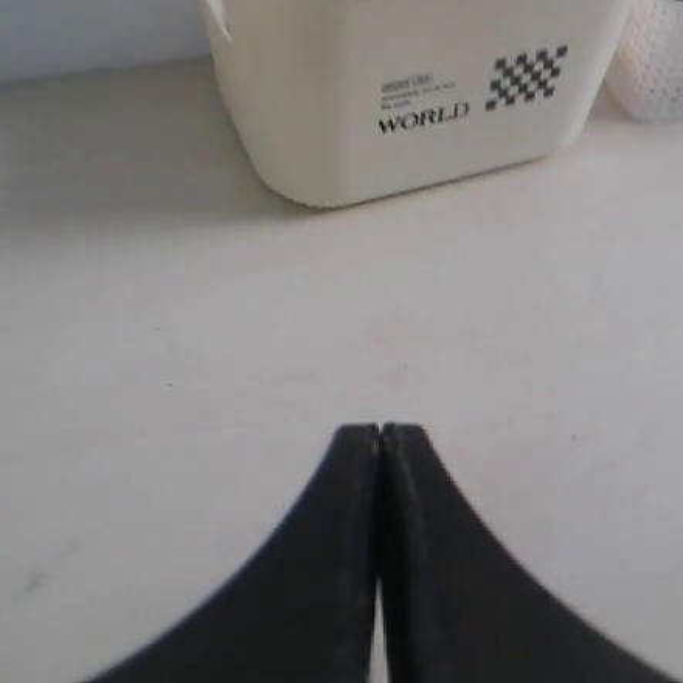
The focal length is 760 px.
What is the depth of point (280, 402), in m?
0.377
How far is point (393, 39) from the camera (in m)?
0.367
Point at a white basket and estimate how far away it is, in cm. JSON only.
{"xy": [357, 93], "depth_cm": 38.8}
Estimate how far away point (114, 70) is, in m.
0.545
